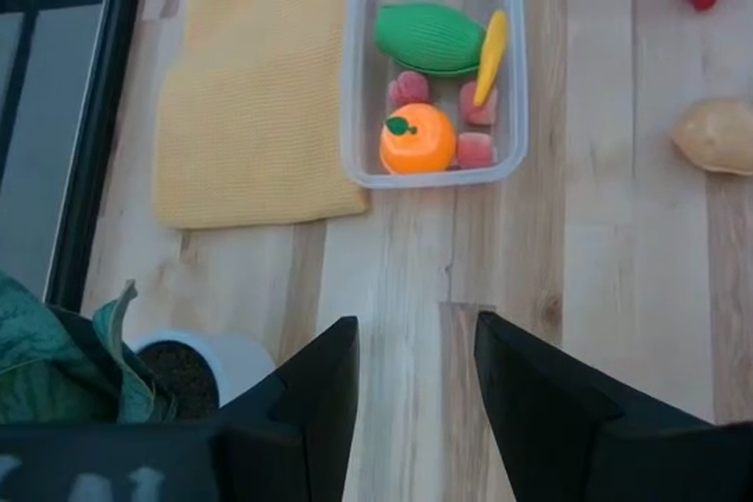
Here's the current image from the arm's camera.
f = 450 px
**Dragging the mouse pointer from the tan potato to the small pink toy fruit at 474,154 in this image, which way would it move, right or left?**
Left

**If the tan potato is dragged toward the orange toy fruit at 419,140, which side of the tan potato trails, right or left?**
Right

